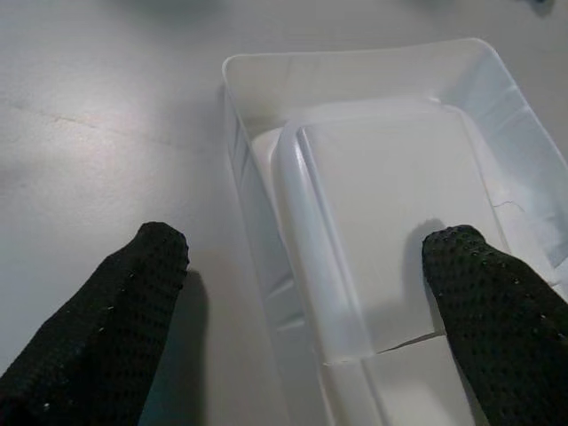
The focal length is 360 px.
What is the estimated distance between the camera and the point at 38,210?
0.104 meters

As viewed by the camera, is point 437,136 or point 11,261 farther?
point 437,136

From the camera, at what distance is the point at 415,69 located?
0.135 meters

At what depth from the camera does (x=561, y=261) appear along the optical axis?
0.120 metres

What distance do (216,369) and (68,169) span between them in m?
0.076

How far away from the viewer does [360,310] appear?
8.7cm

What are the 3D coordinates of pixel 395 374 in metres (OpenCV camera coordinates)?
(0.026, 0.039, 0.083)

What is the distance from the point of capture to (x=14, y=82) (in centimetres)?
12.1

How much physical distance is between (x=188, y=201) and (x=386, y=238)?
63 mm

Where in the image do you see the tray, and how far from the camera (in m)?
(390,177), 0.105 m

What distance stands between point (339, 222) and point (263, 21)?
0.112 meters

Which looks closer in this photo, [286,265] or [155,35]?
[286,265]

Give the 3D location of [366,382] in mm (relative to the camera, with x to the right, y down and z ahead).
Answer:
(19, 40, 81)

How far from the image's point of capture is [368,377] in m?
0.082

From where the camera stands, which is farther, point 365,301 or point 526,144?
point 526,144

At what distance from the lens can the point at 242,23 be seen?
6.16 inches

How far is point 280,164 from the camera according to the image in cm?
10.3

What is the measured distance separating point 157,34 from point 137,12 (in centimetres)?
1.4
